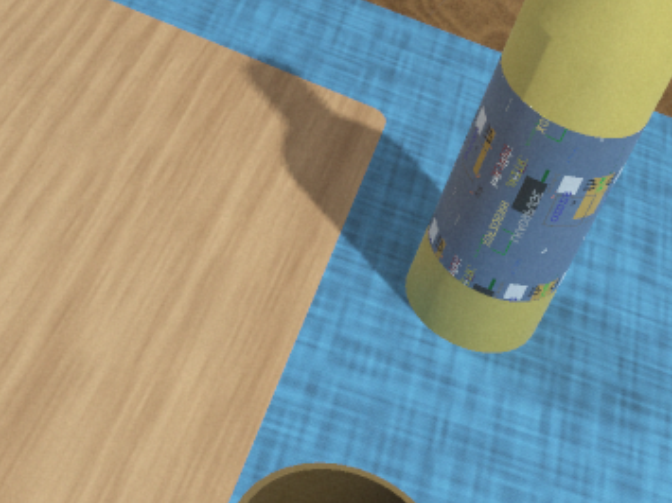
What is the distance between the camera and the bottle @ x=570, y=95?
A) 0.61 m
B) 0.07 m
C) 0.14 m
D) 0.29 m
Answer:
A
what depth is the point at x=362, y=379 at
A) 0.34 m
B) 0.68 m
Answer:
B
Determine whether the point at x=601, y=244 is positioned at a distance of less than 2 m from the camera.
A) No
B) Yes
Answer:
B
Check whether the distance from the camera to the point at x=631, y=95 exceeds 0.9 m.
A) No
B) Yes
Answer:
A
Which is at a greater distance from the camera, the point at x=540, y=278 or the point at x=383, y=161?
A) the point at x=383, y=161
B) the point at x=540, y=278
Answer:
A
